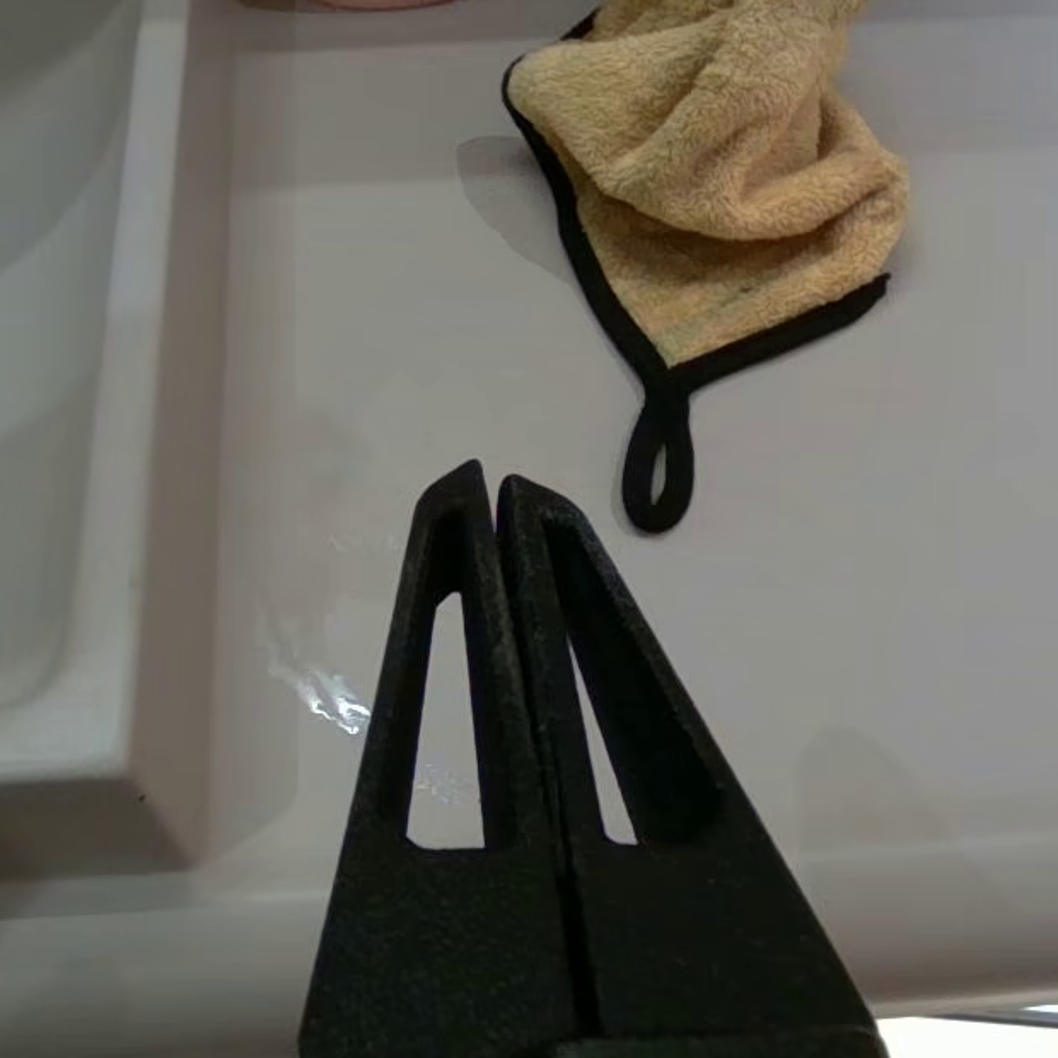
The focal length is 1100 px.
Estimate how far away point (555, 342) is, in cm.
33.9
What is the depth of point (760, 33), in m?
0.296
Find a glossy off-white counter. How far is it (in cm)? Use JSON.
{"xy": [1031, 613], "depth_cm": 28.7}
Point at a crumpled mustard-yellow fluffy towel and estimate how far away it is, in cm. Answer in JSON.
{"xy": [719, 188], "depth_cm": 30.4}
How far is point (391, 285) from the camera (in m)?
0.352
